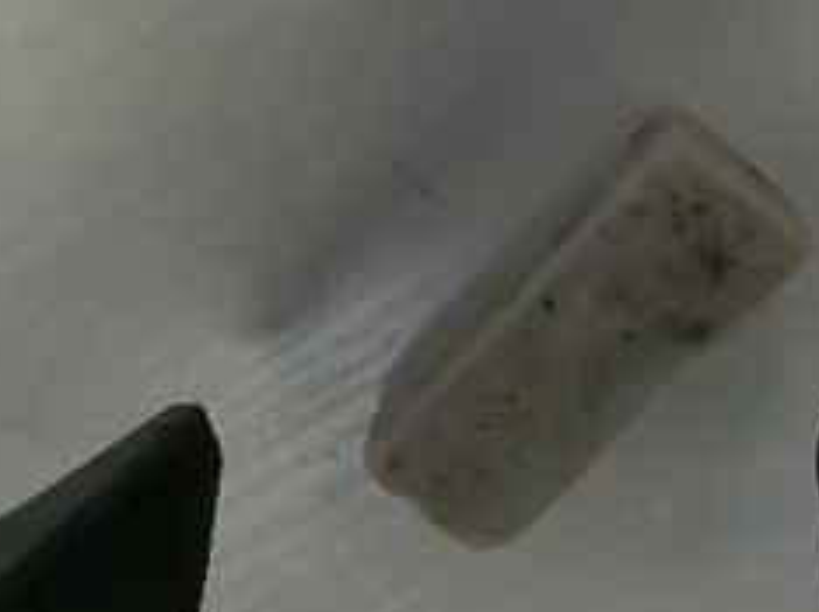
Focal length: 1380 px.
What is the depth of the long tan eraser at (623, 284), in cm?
15.8
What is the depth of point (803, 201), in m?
0.153
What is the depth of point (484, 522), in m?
0.159
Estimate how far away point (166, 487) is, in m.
0.126
